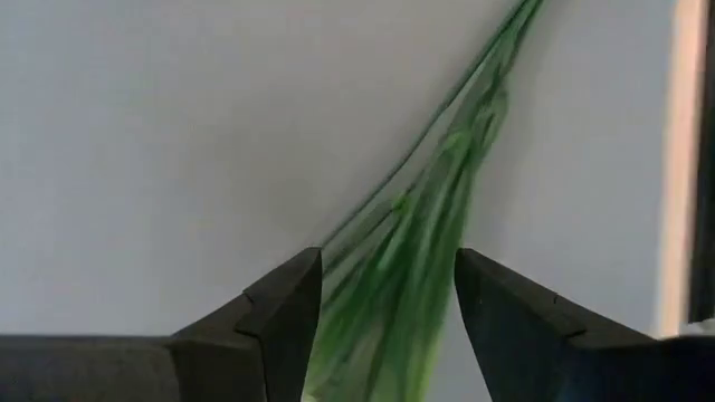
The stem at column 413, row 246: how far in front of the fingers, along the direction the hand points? Roughly 0.024 m.
